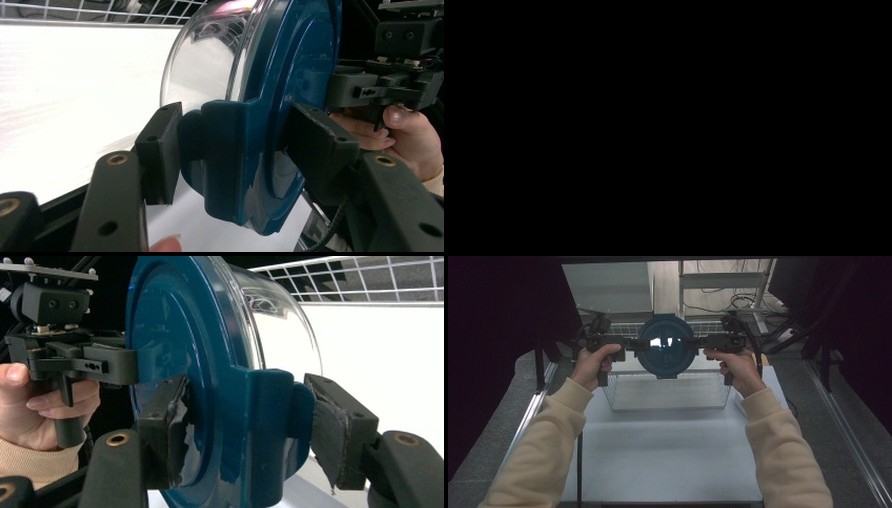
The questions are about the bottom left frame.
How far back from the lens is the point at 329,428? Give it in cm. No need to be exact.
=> 8cm or so.
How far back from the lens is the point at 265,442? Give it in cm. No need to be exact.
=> 8cm or so.
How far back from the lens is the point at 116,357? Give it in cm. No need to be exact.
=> 18cm or so.
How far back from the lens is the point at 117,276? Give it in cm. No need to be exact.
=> 103cm or so.
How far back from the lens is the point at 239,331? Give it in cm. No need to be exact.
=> 8cm or so.
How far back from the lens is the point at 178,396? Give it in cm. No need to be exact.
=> 8cm or so.
